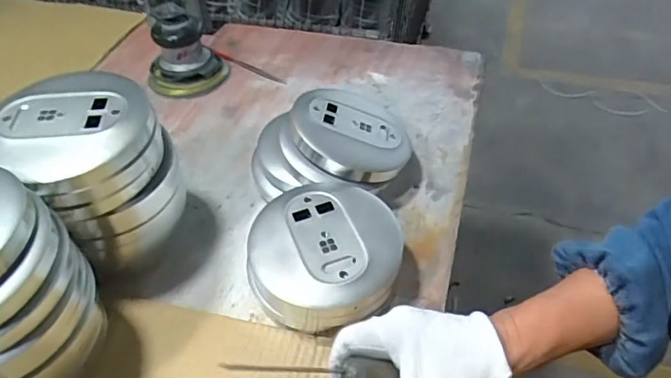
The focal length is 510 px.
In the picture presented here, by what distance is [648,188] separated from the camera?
1.512m

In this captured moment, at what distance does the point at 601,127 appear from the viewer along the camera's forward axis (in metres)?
1.710

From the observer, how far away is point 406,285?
1.584 feet

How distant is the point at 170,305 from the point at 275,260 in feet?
0.405

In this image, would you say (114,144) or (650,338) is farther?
(114,144)

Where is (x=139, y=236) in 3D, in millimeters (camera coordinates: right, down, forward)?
(-180, 44, 463)

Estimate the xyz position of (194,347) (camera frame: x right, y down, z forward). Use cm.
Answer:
(-12.3, 13.8, 44.1)

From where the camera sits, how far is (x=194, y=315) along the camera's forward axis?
1.524 feet

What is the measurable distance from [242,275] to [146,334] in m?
0.099

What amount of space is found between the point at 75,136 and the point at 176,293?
0.175m

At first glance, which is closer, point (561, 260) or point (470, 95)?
point (561, 260)

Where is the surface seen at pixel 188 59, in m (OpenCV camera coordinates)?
(-0.203, -0.178, 0.698)

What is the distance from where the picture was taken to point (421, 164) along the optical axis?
593 mm

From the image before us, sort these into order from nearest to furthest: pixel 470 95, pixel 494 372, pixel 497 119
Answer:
1. pixel 494 372
2. pixel 470 95
3. pixel 497 119

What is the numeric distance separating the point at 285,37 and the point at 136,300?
479 millimetres

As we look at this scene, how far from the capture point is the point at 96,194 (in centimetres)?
42.5

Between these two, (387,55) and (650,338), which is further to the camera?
(387,55)

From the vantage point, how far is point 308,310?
411 millimetres

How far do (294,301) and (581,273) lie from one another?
0.215m

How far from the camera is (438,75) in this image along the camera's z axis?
72.1 cm

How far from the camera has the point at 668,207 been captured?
354 millimetres

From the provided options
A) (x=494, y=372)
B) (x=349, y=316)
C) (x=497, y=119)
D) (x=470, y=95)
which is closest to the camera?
(x=494, y=372)

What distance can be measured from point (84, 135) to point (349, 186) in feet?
0.774
